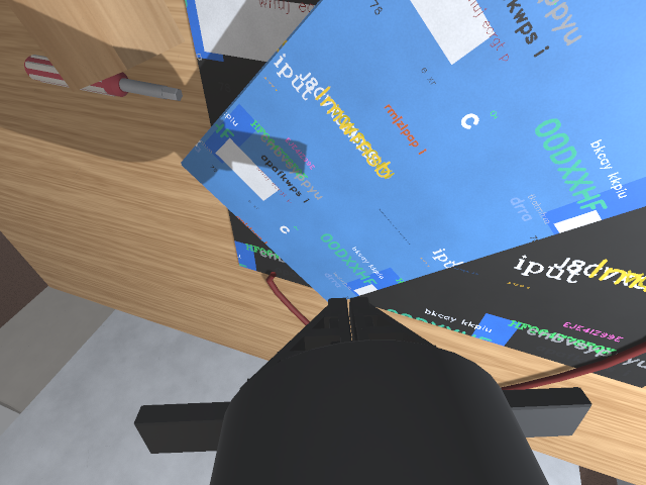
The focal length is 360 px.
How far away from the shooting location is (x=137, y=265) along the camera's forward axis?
42.4cm

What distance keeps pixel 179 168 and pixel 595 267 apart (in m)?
0.299

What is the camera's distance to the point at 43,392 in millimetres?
620

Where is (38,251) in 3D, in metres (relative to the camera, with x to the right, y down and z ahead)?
(-0.395, 0.012, 0.495)

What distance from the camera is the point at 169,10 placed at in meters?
0.201

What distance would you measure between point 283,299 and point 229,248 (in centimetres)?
7.3

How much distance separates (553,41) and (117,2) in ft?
0.636

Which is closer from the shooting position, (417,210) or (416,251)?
(417,210)

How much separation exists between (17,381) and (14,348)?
5.68 inches

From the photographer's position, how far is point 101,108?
27.0 centimetres

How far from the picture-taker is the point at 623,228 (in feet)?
0.643

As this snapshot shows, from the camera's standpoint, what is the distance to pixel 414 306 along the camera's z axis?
0.987ft

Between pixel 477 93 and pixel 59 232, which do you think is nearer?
pixel 477 93

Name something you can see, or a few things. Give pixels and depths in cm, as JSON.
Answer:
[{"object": "screwdriver", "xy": [107, 86], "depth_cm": 23.2}, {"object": "book", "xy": [432, 134], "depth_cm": 16.4}]

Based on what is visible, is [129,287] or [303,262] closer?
[303,262]

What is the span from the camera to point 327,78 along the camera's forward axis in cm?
16.3

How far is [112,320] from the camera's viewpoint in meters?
0.722

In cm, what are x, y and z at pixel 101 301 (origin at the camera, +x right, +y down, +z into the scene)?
(-33.9, 9.0, 54.6)
